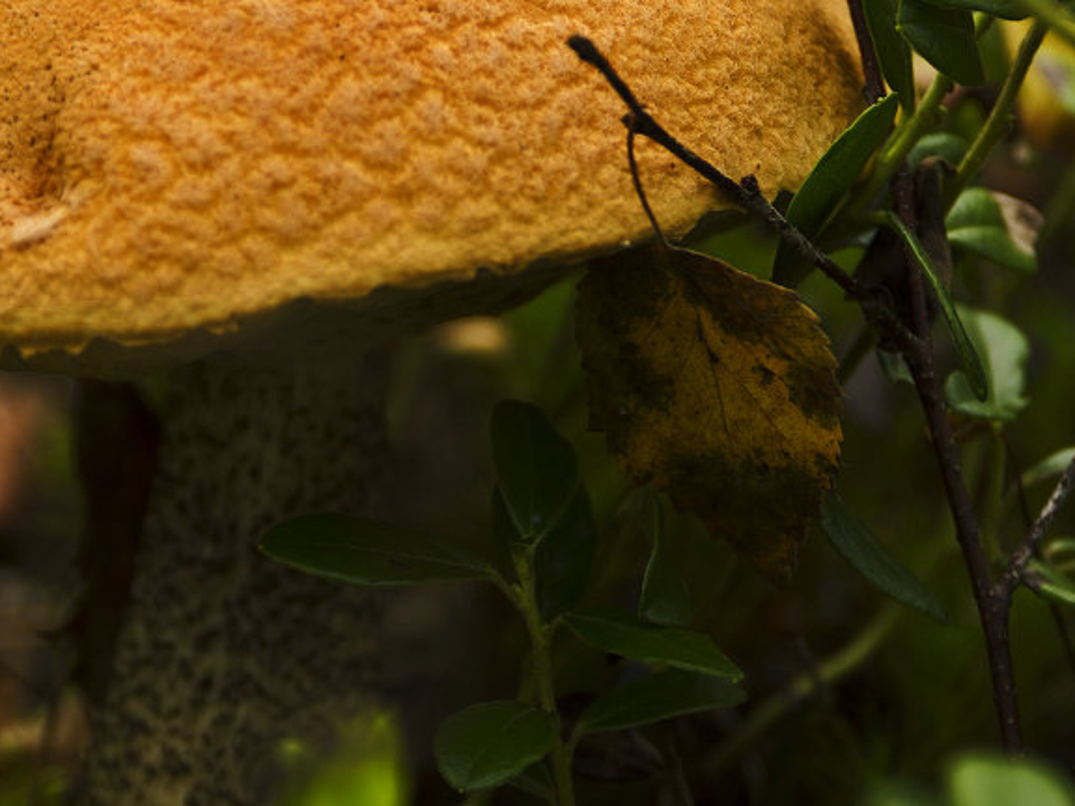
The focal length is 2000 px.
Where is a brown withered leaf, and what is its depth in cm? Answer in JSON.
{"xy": [712, 392], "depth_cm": 16.9}
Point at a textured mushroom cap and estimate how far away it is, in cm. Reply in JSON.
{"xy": [251, 62], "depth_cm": 15.7}
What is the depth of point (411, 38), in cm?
15.8
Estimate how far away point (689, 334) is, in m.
0.168
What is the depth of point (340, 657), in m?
0.215
